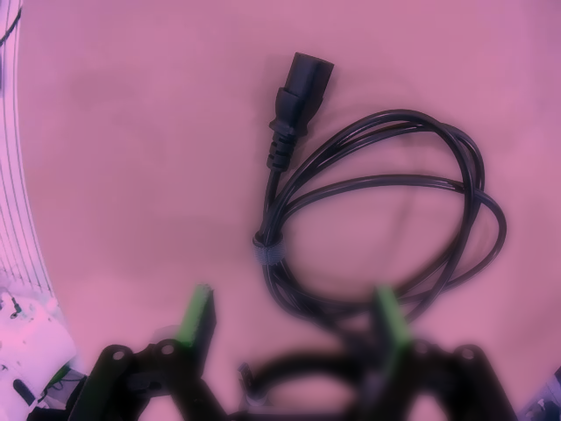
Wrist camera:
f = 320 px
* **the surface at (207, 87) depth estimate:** 166 mm.
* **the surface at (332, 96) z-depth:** 162 mm.
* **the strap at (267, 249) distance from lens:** 180 mm.
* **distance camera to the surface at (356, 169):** 179 mm.
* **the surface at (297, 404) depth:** 287 mm.
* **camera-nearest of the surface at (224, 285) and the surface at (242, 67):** The surface at (242, 67).
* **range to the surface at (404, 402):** 71 mm.
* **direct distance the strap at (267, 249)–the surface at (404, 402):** 121 mm.
